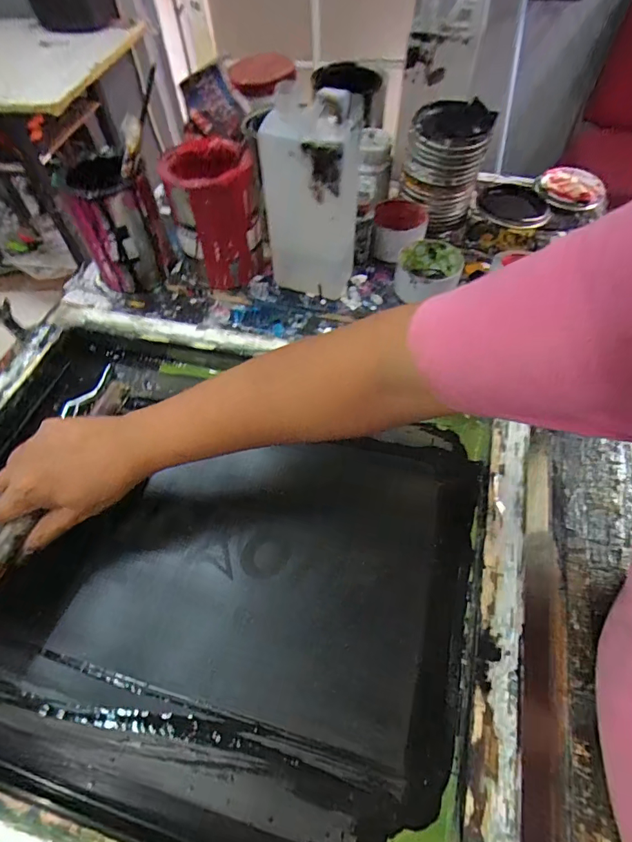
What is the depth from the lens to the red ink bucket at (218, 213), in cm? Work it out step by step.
Opposite edges: (201, 136), (229, 292)
Actual size parallel to the image plane ≈ 20.4 cm
Size in the image = √((229 - 201)² + (292 - 136)²) = 158 px
Focal length ≈ 430 px
Depth = focal length × actual size / size in the image = 430 × 20.4 / 158 = 55.5 cm
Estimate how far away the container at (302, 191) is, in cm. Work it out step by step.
Opposite edges: (317, 93), (312, 295)
Actual size parallel to the image plane ≈ 23.6 cm
Size in the image = √((317 - 312)² + (295 - 93)²) = 202 px
Depth = focal length × actual size / size in the image = 430 × 23.6 / 202 = 50.2 cm
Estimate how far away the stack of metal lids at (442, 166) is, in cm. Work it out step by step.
Opposite edges: (474, 97), (430, 236)
Actual size parallel to the image plane ≈ 20.1 cm
Size in the image = √((474 - 430)² + (236 - 97)²) = 146 px
Depth = focal length × actual size / size in the image = 430 × 20.1 / 146 = 59.2 cm
